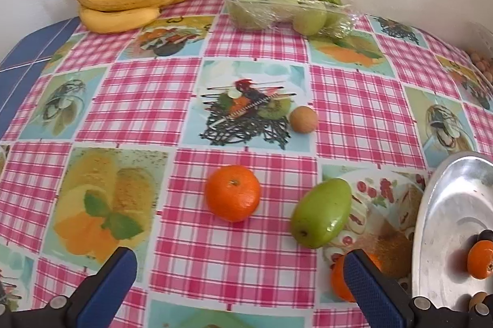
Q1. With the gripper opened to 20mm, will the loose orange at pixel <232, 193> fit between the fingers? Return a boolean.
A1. false

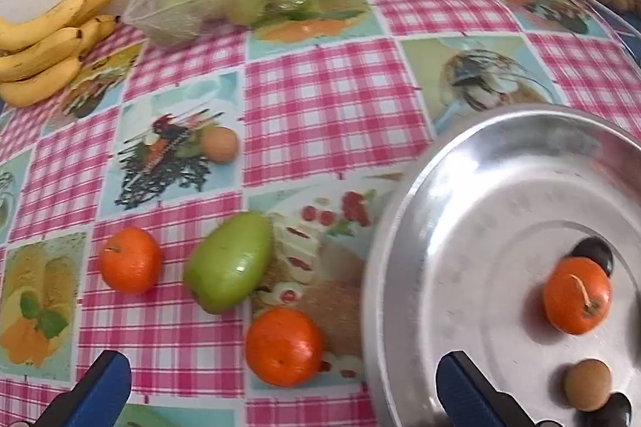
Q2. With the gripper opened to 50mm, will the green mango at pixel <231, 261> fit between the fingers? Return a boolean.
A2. true

